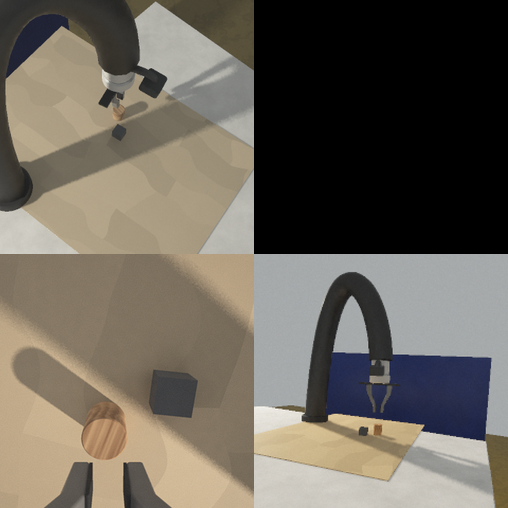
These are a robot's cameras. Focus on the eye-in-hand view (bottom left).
Move the end effector until it points at the cylinder — how far in each direction, sideways and vertical? [cm] Return JSON. Use signs: + is left and up.
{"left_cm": 0.2, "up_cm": 0.5}
Checking: how far is the cylinder from my camera right now? [cm] Return JSON.
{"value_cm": 15.0}
